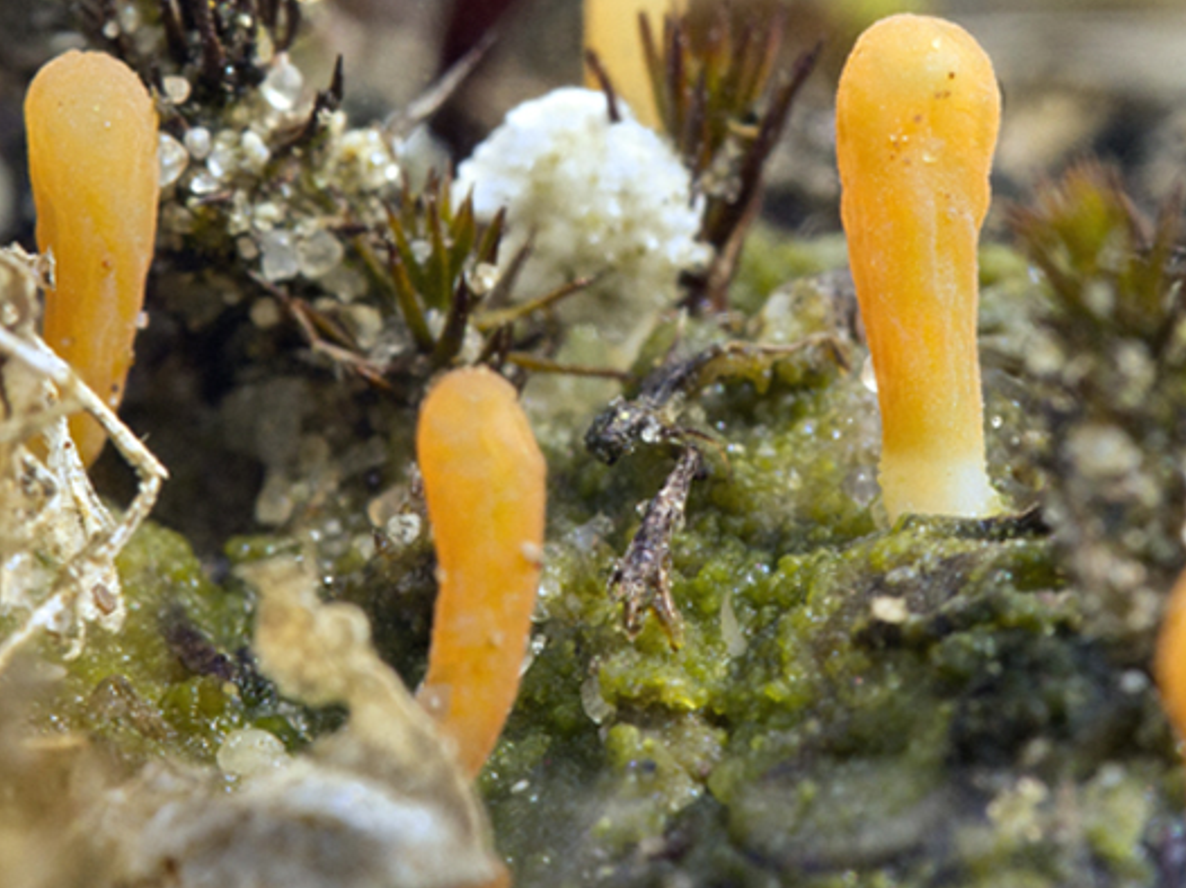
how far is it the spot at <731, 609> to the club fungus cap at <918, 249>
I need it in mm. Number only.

9

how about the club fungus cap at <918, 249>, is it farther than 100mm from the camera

nope

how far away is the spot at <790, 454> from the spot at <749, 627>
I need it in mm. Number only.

5

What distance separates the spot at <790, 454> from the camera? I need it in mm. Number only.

60

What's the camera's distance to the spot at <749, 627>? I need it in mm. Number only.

56

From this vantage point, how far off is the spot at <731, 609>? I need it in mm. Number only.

57

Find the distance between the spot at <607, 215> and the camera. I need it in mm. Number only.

62

